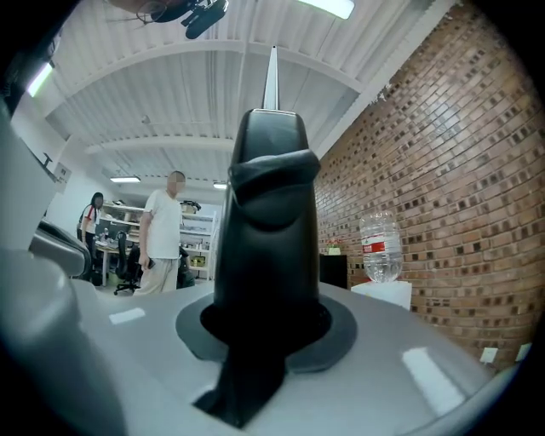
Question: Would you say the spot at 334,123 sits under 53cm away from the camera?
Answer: no

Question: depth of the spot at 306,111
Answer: approximately 122.4cm

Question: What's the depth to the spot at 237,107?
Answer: approximately 118.5cm

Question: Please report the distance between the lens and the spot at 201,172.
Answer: approximately 228.7cm

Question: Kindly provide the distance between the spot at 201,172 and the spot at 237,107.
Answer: approximately 154.0cm

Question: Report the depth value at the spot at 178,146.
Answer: approximately 144.9cm

